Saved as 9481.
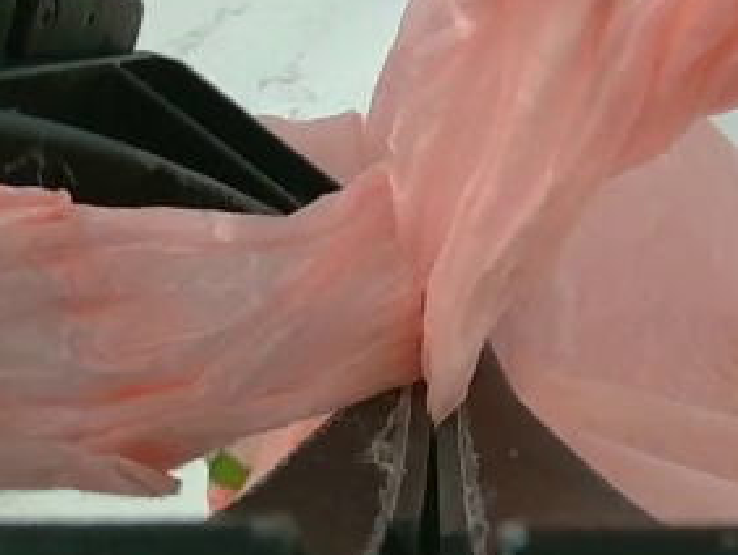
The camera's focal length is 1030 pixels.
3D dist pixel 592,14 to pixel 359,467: 5cm
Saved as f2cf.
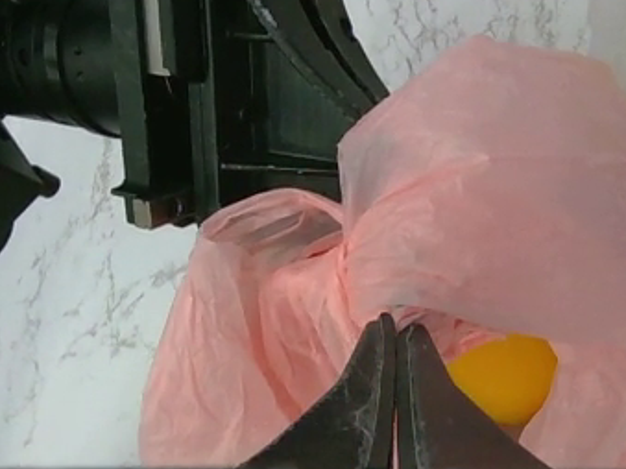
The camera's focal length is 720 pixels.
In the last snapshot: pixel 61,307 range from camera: 61cm
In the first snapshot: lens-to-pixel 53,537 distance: 4cm
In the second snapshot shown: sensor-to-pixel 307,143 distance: 22cm
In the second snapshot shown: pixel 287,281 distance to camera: 17cm
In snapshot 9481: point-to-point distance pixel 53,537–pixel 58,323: 8cm
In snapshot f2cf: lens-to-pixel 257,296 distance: 17cm
